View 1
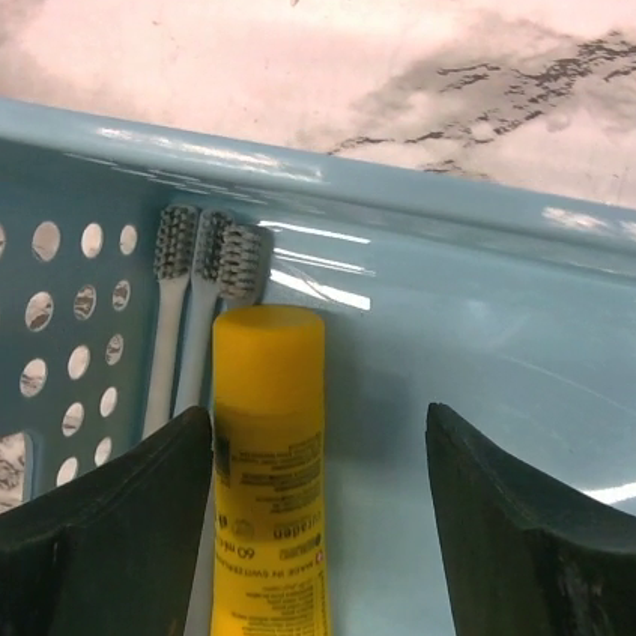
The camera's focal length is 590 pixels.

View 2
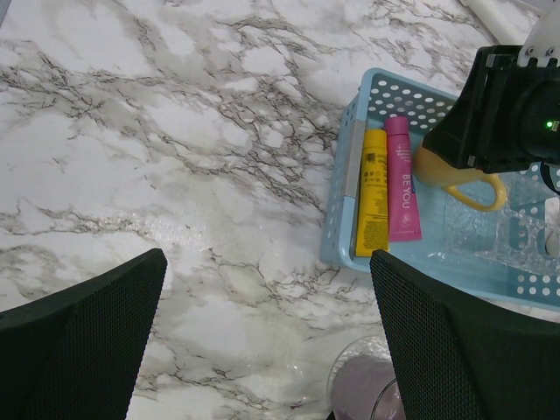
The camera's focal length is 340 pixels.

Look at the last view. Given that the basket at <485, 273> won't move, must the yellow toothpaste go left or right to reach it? right
